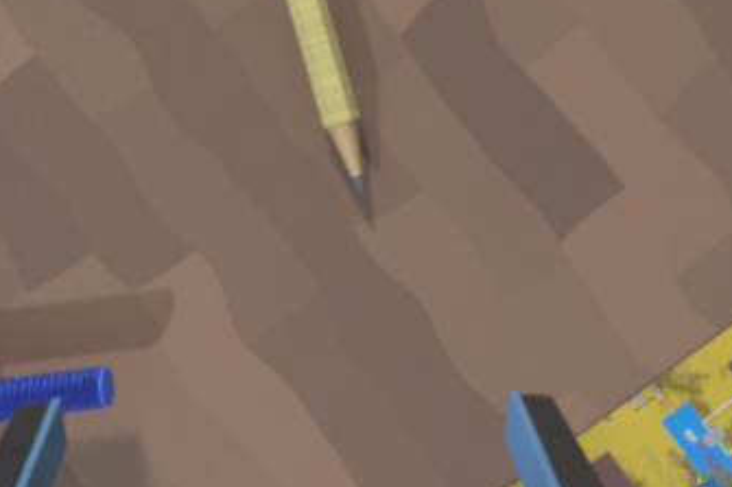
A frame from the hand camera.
For the TCP to reach the pencil, what translation is needed in the TCP frame? Roughly is fine.
Answer:
Right: 8 millimetres; up: 44 millimetres; forward: 117 millimetres
From the wrist camera, does the point at [178, 418] show up left or right of the gripper?
Answer:
Left
How far above or below the gripper's pointing line is the point at [178, 418] in the wrist camera image? Roughly is fine.
Answer:
Down: 72 millimetres
Distance the end effector must still advance to draw level with the point at [178, 418]? Roughly is fine.
Answer:
83 millimetres
How far is it, along the gripper's heading, from the fingertips to the point at [254, 110]? Roughly is fine.
Answer:
116 millimetres
